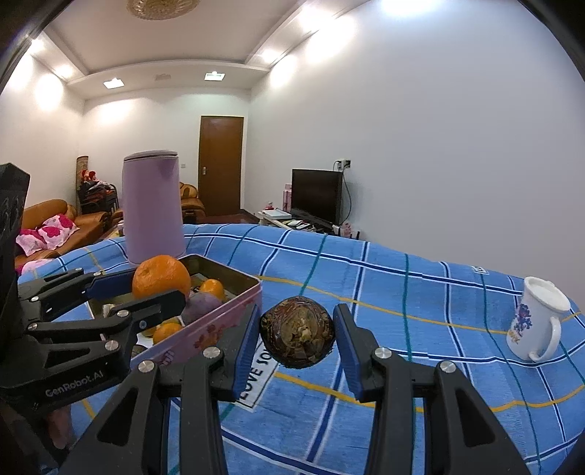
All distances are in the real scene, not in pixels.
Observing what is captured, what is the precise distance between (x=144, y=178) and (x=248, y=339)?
0.383 m

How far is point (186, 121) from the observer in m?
3.402

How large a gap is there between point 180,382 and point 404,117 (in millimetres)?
1677

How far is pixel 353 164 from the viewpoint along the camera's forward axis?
1716 mm

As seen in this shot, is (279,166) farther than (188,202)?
No

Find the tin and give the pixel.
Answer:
(227, 322)

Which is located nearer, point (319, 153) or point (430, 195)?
point (430, 195)

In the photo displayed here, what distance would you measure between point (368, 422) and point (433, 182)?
1.379 meters

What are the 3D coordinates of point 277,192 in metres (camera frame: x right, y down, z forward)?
(-0.237, -0.813, 2.982)

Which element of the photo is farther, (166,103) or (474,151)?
(166,103)

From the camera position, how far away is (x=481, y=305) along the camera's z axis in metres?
0.265

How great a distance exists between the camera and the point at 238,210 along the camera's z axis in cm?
446.3

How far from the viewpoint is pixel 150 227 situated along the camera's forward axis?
0.356m

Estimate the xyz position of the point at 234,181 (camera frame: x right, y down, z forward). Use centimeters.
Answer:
(-120.5, -141.5, 423.5)

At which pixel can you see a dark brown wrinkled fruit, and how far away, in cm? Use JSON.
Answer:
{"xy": [297, 336], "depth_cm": 10.3}

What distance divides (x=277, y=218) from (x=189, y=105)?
10.715 feet

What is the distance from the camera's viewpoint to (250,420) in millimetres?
141

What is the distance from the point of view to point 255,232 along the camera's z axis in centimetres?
45.3

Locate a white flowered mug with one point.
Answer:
(538,323)

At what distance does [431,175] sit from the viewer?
1.129m
